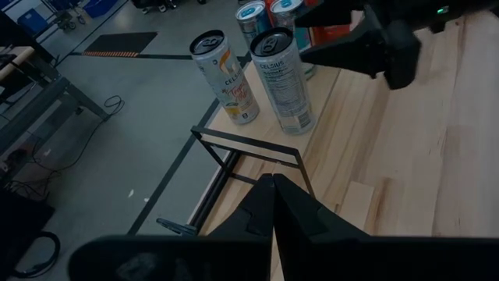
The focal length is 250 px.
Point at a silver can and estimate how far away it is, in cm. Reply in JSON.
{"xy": [215, 59], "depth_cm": 34.4}
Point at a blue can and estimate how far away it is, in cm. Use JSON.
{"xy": [253, 19], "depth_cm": 39.9}
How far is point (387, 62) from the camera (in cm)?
24.1
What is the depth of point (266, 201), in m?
0.077
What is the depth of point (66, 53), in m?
4.029
